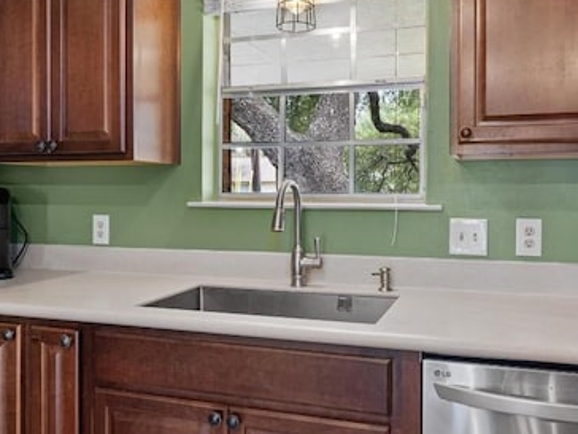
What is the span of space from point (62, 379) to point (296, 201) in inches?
35.5

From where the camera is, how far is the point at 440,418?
4.39ft

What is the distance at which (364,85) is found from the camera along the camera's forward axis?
81.9 inches

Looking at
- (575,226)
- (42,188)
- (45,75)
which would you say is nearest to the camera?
(575,226)

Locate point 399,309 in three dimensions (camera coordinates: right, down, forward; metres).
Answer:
(0.32, 0.26, 1.63)

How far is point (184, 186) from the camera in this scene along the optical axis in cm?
231

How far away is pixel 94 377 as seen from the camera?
1.70 meters

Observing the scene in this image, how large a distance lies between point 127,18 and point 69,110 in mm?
394

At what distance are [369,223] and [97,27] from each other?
3.87 ft

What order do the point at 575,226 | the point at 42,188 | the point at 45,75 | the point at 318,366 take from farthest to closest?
1. the point at 42,188
2. the point at 45,75
3. the point at 575,226
4. the point at 318,366

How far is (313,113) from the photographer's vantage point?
2206 millimetres

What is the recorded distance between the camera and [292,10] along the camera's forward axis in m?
2.13

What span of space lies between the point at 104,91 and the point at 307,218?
2.78 ft

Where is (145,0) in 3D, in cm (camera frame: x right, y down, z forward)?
(-51, -78, 206)

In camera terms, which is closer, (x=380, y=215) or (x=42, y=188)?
(x=380, y=215)

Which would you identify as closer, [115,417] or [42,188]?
[115,417]

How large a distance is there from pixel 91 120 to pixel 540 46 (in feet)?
4.91

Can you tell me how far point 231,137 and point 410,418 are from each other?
135 centimetres

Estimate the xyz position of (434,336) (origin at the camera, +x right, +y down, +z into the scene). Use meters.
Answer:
(0.34, 0.28, 1.35)

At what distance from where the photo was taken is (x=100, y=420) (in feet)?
5.57

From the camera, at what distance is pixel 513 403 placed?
4.09 ft

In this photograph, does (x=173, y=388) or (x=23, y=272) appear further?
(x=23, y=272)

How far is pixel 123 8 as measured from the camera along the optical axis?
6.59ft
